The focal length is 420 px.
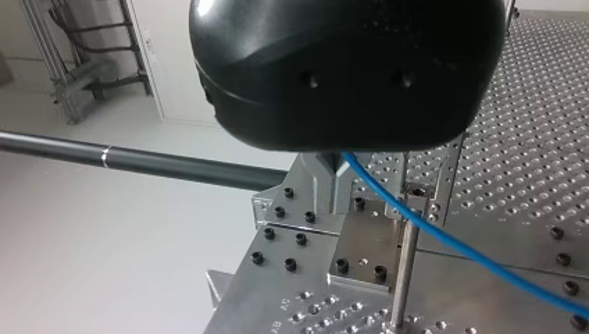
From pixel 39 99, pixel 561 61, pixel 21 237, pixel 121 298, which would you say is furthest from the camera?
pixel 39 99

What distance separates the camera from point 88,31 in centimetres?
194.6

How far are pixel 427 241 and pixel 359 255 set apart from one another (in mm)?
64

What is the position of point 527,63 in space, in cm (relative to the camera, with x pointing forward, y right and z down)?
(65.6, 35.3, -18.1)

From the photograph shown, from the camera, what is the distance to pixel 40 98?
2.217 metres

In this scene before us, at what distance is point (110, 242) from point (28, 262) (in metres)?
0.249

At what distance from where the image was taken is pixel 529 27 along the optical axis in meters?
0.783

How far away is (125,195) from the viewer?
1.561 metres

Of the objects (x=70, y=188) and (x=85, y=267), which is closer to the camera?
(x=85, y=267)

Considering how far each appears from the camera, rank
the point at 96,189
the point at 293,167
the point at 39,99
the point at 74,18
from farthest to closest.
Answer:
the point at 39,99 → the point at 74,18 → the point at 96,189 → the point at 293,167

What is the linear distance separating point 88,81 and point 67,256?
98.4cm

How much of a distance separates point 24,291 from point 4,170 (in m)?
0.730

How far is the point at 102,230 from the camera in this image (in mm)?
1428

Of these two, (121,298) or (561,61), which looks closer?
(561,61)

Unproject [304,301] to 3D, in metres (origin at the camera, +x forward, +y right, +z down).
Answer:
(0.322, 0.004, 0.092)

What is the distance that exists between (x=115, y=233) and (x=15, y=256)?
310 millimetres

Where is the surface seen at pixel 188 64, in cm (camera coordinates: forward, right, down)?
(172.2, -45.2, -46.9)

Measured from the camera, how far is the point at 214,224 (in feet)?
4.658

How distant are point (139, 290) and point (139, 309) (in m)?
0.068

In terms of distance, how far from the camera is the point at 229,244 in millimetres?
1347

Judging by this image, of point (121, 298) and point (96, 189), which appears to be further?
point (96, 189)

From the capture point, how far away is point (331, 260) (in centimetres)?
34.9

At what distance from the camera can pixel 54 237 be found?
141.2cm
